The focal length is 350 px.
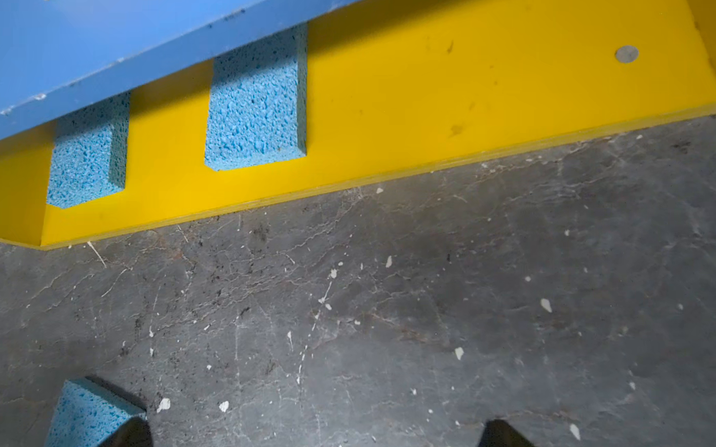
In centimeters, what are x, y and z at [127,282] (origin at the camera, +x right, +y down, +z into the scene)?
(-19.3, 4.6, 26.6)

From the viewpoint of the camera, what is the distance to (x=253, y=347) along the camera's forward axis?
0.742ft

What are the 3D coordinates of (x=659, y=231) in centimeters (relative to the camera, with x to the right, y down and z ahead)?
(14.8, 0.4, 19.0)

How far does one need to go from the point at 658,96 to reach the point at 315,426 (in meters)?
0.249

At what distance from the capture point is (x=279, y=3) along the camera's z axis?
0.104 meters

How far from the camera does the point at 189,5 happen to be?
11.1 centimetres

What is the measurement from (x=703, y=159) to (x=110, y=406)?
38.2cm

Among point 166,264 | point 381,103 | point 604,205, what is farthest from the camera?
point 166,264

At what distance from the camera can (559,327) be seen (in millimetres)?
189

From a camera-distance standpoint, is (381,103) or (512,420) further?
(381,103)

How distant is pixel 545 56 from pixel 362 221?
0.450 feet

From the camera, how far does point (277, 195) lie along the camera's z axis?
0.777 ft

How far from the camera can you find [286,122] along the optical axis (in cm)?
23.1

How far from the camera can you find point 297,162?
0.238 meters

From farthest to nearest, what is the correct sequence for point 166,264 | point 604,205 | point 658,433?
point 166,264, point 604,205, point 658,433

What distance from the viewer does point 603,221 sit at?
19.6 centimetres

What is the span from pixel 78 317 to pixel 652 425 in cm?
39.0

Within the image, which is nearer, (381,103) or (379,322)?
(379,322)

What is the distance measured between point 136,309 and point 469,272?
0.250m

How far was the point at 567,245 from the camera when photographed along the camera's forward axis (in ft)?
0.648

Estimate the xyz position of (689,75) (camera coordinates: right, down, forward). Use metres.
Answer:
(0.162, -0.068, 0.194)

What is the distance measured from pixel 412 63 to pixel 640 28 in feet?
0.387

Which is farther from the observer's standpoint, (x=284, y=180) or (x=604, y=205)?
(x=284, y=180)
